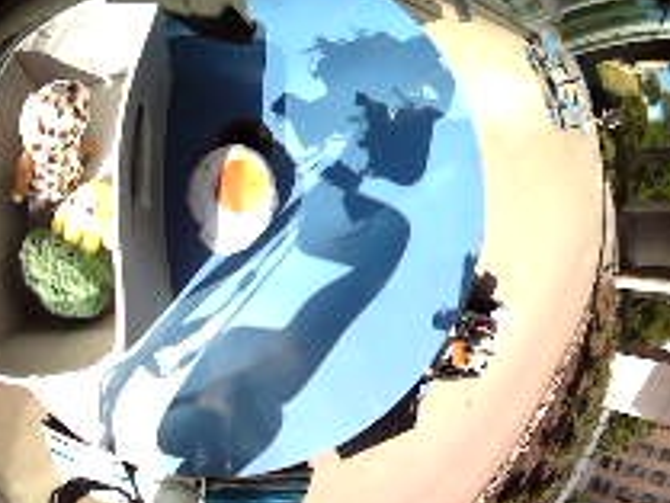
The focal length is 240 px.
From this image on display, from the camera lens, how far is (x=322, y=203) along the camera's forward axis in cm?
35.6

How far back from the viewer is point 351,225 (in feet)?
1.237

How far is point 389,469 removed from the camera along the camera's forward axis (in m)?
1.419

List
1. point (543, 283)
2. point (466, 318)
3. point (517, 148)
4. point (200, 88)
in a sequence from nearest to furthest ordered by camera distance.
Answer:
point (200, 88), point (466, 318), point (517, 148), point (543, 283)

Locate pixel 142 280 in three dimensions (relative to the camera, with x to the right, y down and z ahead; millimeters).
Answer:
(-177, 25, 188)

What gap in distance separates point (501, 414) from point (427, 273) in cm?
307.6

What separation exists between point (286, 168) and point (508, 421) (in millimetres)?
3759

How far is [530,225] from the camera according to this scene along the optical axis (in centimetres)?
210.5

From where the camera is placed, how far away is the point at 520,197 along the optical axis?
6.600 ft

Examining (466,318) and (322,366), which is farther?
(466,318)

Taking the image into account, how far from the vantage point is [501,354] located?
6.360ft

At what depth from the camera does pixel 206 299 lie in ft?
0.973

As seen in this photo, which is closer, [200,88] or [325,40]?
[200,88]

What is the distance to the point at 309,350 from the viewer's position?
35.7cm

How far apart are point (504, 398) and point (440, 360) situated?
198.7 centimetres

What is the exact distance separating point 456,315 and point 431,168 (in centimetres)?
32.7

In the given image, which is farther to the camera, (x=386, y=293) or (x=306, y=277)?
(x=386, y=293)

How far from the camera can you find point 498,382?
6.434 ft

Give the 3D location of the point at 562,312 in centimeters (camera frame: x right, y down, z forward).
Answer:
(354.8, 94.7, 272.7)

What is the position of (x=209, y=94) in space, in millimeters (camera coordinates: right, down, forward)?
(-178, -218, 281)

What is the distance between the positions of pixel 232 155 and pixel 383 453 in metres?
1.971

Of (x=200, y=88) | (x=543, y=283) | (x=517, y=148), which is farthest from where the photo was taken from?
(x=543, y=283)

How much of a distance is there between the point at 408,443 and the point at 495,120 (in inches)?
115.97
